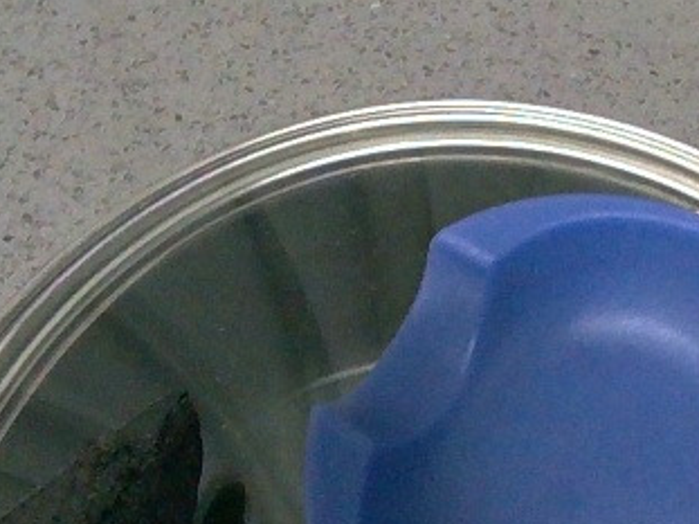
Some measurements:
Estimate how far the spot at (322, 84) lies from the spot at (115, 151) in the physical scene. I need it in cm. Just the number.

6.5

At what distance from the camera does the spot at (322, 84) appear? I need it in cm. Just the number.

28.4

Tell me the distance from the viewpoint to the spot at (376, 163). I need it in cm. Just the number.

15.4

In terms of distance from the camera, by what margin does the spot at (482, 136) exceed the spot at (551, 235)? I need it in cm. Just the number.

6.7

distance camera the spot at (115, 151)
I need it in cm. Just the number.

26.6

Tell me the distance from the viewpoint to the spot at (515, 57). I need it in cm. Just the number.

29.6

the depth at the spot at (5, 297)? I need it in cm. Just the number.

23.9

